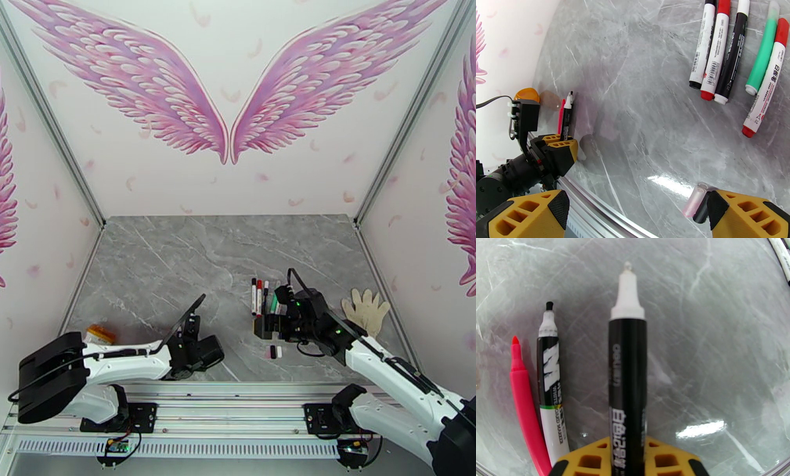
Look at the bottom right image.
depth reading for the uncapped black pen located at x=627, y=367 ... 5.4 centimeters
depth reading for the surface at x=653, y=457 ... 6.7 centimeters
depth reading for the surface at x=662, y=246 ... 10.2 centimeters
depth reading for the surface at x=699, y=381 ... 10.0 centimeters
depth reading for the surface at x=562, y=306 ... 10.5 centimeters
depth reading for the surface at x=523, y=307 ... 10.6 centimeters
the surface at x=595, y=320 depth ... 10.3 centimeters
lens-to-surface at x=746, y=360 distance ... 9.8 centimeters
